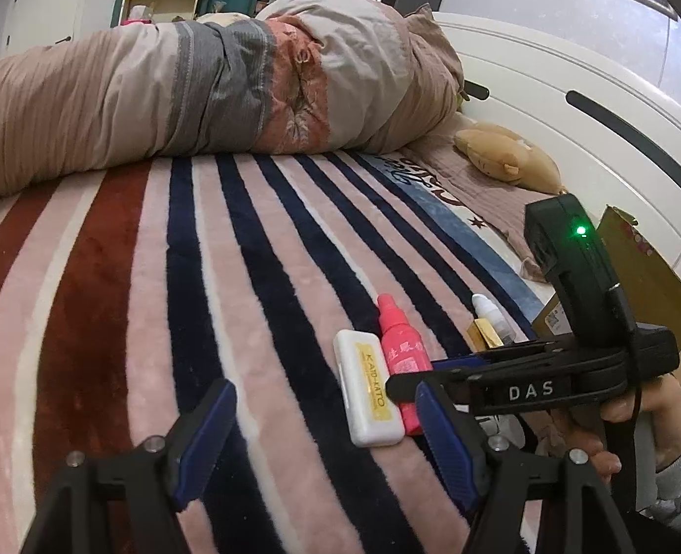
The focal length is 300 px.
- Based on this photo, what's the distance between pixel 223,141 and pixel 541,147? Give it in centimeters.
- Straight line: 87.8 centimeters.
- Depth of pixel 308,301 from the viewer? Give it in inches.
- It's roughly 9.6 inches from the lens.
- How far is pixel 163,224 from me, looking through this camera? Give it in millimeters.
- Looks like 277 millimeters.
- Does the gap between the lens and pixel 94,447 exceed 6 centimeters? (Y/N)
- Y.
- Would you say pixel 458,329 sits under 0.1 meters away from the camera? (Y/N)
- N.
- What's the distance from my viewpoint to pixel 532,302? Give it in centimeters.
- Maybe 35.0 centimeters.
